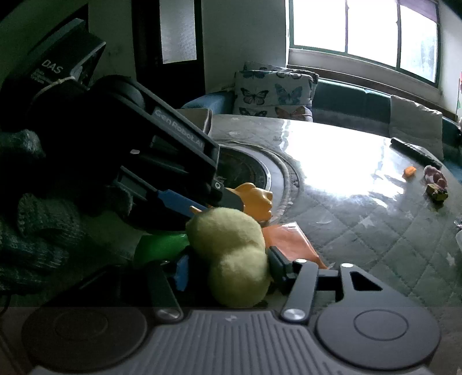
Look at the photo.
Q1. How long do you think the yellow plush toy at 225,237 is?
A1. 0.062 m

Q2. what depth is the yellow plush toy at 225,237 at
A2. 0.119 m

